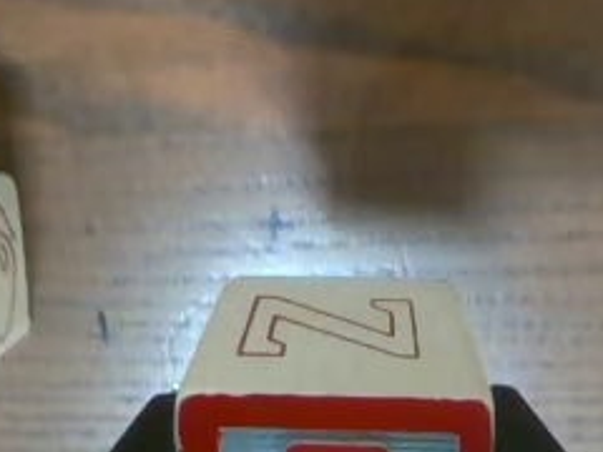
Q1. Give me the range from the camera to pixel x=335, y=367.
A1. Roughly 8.3 cm from the viewpoint.

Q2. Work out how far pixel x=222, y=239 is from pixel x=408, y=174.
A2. Close to 3.5 cm.

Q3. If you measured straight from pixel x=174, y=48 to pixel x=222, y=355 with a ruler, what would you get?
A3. It's about 6.8 cm.

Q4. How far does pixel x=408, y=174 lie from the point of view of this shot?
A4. Depth: 13.7 cm.

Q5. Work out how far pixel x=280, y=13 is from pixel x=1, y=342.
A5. Somewhere around 7.4 cm.

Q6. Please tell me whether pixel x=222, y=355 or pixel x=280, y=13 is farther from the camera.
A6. I think pixel x=280, y=13.

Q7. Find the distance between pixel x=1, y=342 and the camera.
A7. Looks like 14.4 cm.

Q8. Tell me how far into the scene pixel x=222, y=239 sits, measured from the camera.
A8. About 14.6 cm from the camera.

